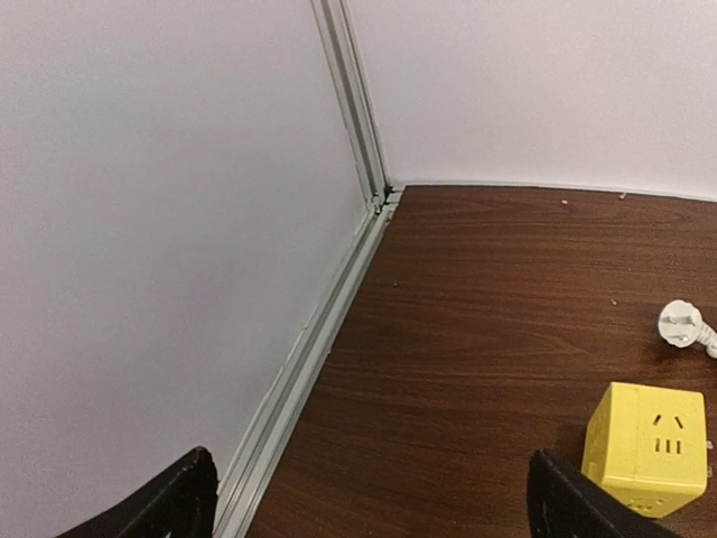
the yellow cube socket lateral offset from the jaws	13.6cm to the right
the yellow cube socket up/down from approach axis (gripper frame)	4.4cm down
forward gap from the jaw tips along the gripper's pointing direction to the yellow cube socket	3.3cm
